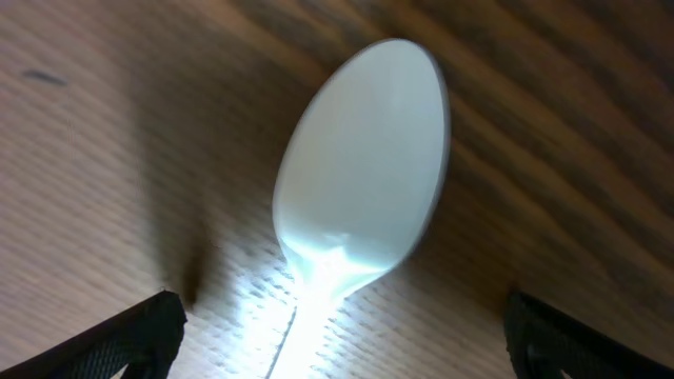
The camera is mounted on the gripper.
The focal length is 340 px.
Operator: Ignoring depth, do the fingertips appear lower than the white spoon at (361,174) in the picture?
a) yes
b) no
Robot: a) yes
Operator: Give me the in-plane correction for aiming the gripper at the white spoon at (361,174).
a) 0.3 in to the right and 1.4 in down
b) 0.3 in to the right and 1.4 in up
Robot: b) 0.3 in to the right and 1.4 in up
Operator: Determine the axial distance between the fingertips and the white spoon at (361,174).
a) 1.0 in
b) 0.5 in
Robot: b) 0.5 in
